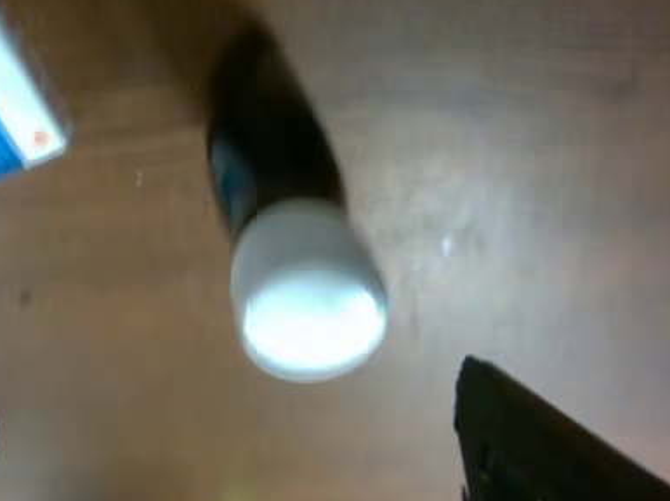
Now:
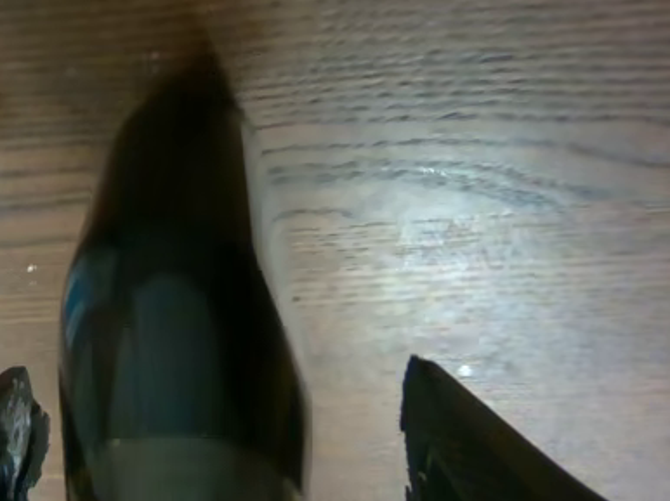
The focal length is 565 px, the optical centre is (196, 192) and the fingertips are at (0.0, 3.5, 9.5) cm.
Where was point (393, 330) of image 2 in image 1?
[395, 215]
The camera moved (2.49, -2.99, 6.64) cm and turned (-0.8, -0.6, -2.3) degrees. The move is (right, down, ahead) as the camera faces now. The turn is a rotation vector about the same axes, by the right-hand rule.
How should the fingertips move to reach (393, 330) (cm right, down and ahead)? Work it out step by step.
Match in image 1: (395, 215)
Lens distortion: small
Corrected for the turn = (395, 215) rotated by (0.8, 0.6, 2.3) degrees = (401, 215)
Disparity in y = 215 - 330 = -115 px
Pixels from centre = 215 - 192 = 23 px
Depth = (focal length * move down - pixels from centre * move ahead) / disparity = (565 * (-2.99) - 23 * 6.64) / (-115) = (-1689.35 - 152.72) / (-115) = -1842.07 / (-115) = 16.0 cm
Right of the camera = (x - centre x) * depth / focal length = (393 - 196) * 16.0 / 565 = 5.6 cm
Down from the camera = (y - centre y) * depth / focal length = (330 - 192) * 16.0 / 565 = 3.9 cm
From the fingertips = (right, down, depth) - fingertips = (5.6, 3.9, 16.0) - (0.0, 3.5, 9.5) = (5.6, 0.4, 6.5) cm
Between the fingers? no
